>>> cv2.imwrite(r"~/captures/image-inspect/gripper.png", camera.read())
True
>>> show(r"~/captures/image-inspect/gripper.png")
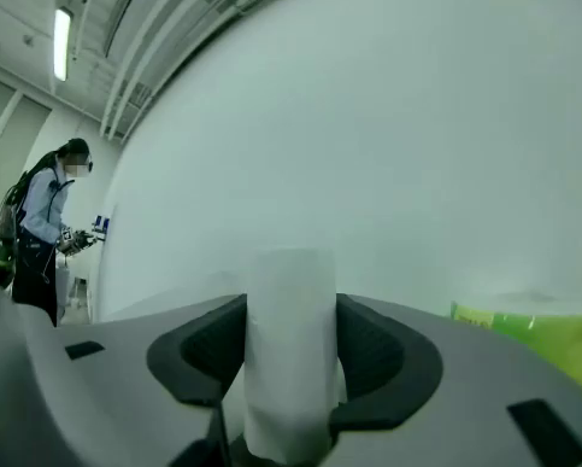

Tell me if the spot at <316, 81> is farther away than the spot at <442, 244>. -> yes
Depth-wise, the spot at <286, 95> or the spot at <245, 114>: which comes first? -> the spot at <286, 95>
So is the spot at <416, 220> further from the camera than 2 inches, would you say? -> yes
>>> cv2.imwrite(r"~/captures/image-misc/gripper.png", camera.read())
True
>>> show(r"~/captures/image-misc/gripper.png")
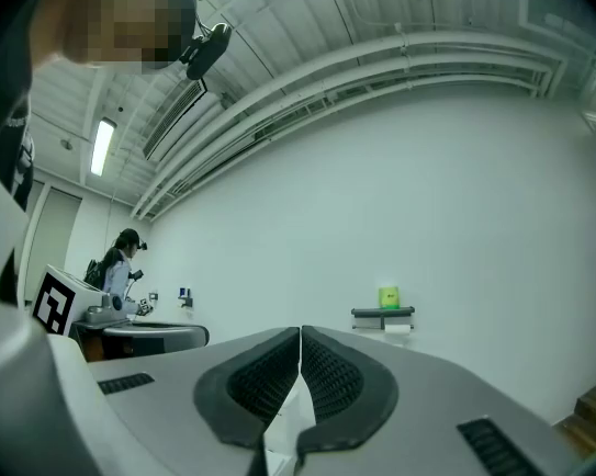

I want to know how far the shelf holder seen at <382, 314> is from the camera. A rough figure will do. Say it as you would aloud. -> twenty-seven inches
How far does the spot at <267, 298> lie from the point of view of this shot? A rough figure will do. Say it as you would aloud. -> forty-three inches
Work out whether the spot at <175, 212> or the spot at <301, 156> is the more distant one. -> the spot at <175, 212>
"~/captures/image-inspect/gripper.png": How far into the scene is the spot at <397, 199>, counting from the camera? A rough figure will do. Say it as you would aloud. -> five inches
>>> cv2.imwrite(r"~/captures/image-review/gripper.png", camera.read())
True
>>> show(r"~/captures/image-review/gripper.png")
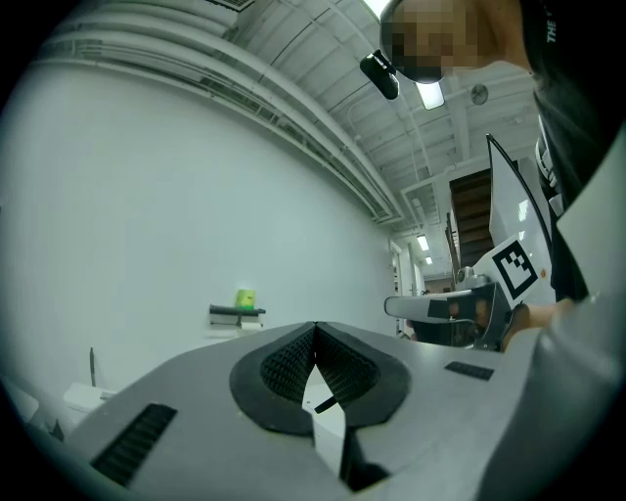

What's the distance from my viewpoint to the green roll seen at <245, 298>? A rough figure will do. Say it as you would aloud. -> twenty-nine inches
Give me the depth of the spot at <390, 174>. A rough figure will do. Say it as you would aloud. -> seventy-eight inches
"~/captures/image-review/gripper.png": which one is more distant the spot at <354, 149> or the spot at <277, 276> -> the spot at <354, 149>
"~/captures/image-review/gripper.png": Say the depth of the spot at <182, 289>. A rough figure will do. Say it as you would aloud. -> twenty-three inches
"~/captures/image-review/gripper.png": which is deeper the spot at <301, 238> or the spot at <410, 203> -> the spot at <410, 203>
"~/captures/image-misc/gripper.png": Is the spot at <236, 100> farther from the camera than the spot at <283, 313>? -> yes
